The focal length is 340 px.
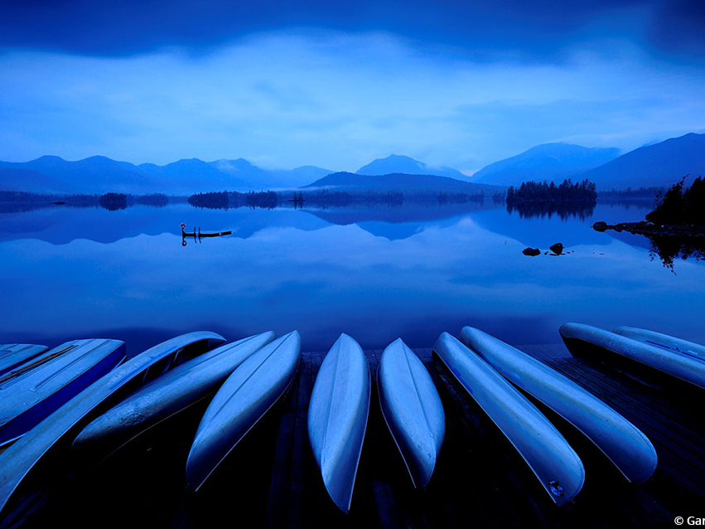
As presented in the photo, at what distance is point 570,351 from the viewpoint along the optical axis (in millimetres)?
7722

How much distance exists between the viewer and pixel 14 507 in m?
3.37

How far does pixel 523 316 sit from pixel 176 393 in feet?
37.7

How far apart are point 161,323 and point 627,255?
27.9 m

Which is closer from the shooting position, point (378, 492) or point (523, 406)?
point (378, 492)

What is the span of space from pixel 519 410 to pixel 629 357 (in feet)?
11.5

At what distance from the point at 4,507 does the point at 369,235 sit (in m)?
33.1

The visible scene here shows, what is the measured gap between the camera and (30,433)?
3942 mm

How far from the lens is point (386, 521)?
3.28 metres

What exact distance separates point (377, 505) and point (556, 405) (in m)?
2.84

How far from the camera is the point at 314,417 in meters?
4.33

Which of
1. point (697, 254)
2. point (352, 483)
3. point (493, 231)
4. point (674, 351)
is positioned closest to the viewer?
point (352, 483)

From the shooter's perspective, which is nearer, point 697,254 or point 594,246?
point 697,254

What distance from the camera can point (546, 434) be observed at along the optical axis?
3.93 metres

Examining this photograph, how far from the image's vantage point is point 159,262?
22150 mm

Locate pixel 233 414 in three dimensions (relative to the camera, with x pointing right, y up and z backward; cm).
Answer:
(-149, -185, -420)

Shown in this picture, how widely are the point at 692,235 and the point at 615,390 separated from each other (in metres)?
37.4

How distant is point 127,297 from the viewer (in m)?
14.2

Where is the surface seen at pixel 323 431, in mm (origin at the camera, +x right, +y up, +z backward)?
(-346, -1897, -3917)

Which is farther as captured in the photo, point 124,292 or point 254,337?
point 124,292

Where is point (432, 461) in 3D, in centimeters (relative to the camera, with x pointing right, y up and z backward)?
(81, -201, -358)

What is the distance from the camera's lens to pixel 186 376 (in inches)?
198

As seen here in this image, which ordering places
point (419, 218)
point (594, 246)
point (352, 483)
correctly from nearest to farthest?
point (352, 483) < point (594, 246) < point (419, 218)
